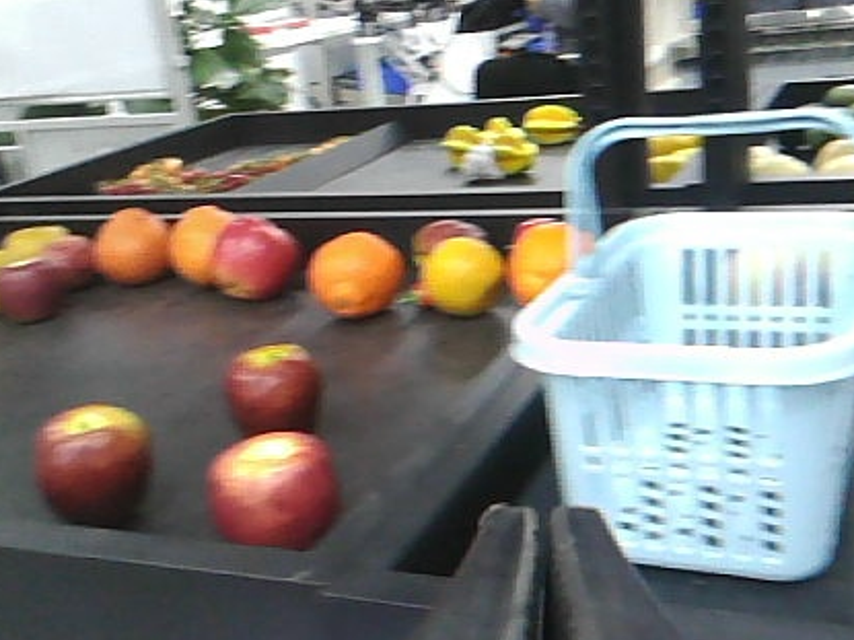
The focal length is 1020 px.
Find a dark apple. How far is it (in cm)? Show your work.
Position in the image: (272, 488)
Edge pixels: (208, 490), (338, 490)
Size in the image = 338 - 208 = 130 px
True size ~ 7.7 cm
Distance from the camera = focal length * true size / size in the image = 1020 * 7.7 / 130 = 60.4 cm
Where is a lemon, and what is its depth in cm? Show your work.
Position in the image: (466, 268)
Edge pixels: (420, 276), (503, 276)
Size in the image = 503 - 420 = 83 px
True size ~ 8.3 cm
Distance from the camera = focal length * true size / size in the image = 1020 * 8.3 / 83 = 102.0 cm
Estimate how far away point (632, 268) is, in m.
0.734
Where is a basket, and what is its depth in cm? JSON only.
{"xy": [702, 484], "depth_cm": 54.5}
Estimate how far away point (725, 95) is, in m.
1.057
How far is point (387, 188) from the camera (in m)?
1.671
